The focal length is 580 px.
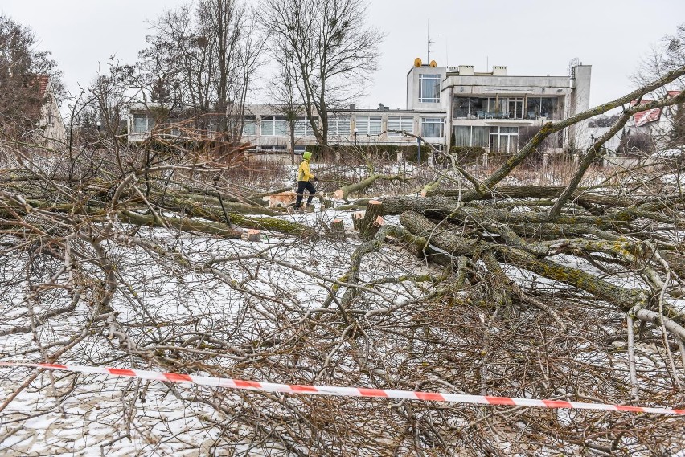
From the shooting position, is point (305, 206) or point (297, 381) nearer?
point (297, 381)

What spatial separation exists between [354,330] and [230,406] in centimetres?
95

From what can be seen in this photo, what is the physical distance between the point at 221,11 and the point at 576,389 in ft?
73.0

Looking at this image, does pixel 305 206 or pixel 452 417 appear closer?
pixel 452 417

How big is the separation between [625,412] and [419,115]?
37749 millimetres

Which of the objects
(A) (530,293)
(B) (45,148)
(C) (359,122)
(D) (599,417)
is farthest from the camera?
(C) (359,122)

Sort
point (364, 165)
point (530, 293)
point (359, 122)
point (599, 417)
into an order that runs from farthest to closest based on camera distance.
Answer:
point (359, 122), point (364, 165), point (530, 293), point (599, 417)

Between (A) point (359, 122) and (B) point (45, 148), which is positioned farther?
(A) point (359, 122)

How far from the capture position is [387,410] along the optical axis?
2.92 meters

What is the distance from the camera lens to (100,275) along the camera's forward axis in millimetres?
5676

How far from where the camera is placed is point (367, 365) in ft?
10.8

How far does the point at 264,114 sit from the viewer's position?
3694cm

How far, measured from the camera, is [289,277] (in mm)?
5848

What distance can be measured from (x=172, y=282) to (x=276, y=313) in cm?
178

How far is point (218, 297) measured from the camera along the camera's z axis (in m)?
5.43

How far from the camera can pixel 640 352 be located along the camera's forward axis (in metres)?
3.55

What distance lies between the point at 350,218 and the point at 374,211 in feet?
8.24

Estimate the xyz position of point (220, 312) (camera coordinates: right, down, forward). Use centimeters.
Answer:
(-94, 65, 453)

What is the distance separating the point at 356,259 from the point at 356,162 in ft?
31.8

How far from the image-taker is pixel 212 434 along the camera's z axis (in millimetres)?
3016

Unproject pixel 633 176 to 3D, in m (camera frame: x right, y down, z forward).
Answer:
(2.88, -0.52, 5.77)

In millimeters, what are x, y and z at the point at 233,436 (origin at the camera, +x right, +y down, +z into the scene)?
(-548, 1048, 2941)

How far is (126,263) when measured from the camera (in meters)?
5.58
